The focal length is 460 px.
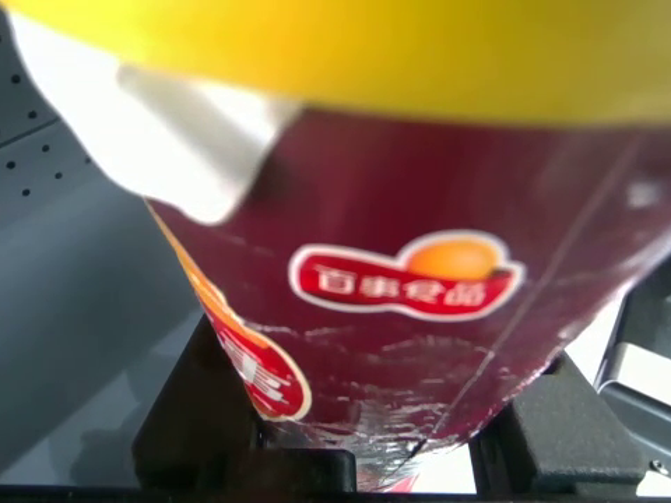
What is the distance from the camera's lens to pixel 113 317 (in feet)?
0.857

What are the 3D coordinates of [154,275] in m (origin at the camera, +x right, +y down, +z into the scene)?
(-0.114, 0.016, 0.285)

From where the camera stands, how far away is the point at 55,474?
8.10 inches

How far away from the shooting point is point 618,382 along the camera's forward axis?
1.381 ft

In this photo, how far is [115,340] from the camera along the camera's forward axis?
25.2cm

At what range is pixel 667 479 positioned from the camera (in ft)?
1.272

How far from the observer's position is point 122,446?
0.219 m

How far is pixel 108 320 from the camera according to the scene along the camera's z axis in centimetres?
25.9

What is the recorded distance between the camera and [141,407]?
0.232 meters

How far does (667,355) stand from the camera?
0.447m
